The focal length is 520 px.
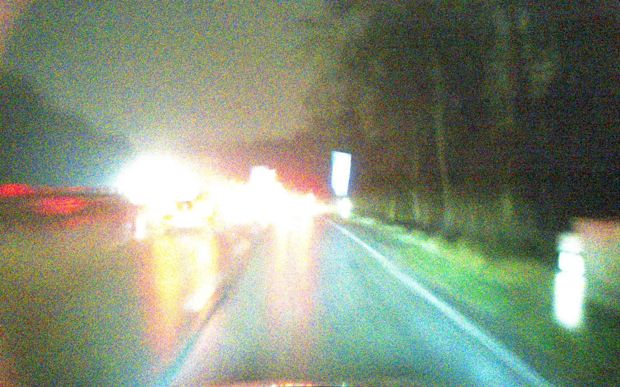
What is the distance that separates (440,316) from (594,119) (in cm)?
937

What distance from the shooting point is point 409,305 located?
6.85m

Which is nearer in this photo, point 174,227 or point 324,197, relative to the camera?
point 174,227

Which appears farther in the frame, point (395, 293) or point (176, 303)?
point (395, 293)

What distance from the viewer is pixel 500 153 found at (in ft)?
59.9

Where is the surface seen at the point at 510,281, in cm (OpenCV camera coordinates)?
(314, 140, 841)

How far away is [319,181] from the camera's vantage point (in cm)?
3306

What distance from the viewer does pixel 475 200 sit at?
1870 cm

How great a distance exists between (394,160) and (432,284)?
28.3m

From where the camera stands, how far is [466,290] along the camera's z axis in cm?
778

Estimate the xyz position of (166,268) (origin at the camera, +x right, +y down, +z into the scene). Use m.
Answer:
(-2.67, 1.34, 9.40)

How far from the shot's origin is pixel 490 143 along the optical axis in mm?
19023

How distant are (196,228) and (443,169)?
15617 mm

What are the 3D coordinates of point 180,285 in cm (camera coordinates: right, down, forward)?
(-203, 137, 787)

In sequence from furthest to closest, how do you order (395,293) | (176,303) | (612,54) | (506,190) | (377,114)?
(377,114)
(506,190)
(612,54)
(395,293)
(176,303)

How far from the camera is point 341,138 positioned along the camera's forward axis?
3294 cm

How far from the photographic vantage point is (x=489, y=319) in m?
6.16

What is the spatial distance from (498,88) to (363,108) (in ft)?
41.5

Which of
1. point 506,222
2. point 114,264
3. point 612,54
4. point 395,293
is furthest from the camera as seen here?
point 506,222

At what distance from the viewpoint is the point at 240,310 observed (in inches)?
251

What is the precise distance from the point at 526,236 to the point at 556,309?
41.8 feet

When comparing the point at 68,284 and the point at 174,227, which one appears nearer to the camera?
the point at 68,284

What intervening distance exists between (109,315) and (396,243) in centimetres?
906
